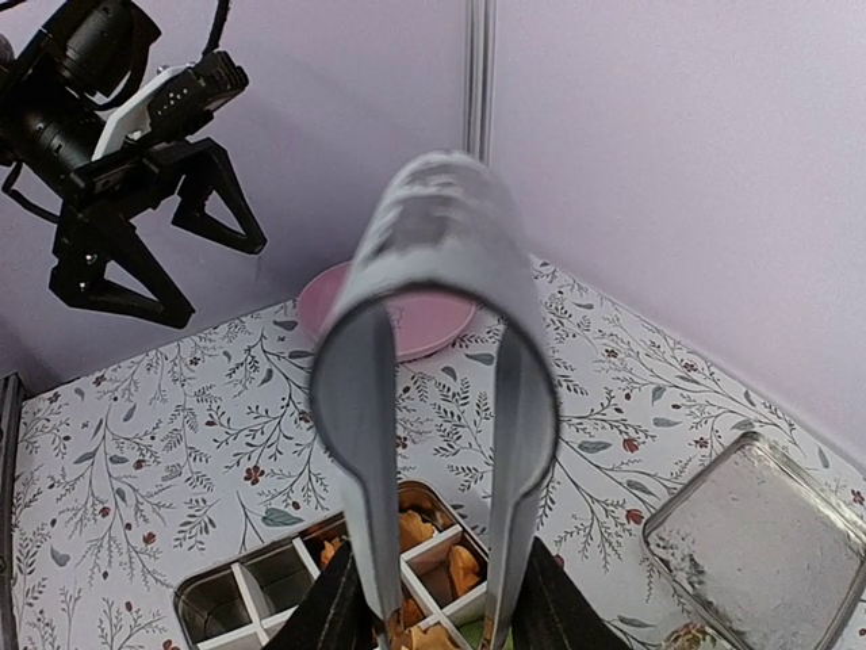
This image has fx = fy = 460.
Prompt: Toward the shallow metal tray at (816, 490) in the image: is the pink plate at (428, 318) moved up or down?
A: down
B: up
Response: A: down

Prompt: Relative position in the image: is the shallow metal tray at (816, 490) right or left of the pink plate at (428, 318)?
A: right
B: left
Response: A: right

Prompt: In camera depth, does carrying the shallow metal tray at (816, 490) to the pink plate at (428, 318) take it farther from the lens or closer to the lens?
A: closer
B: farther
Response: B: farther

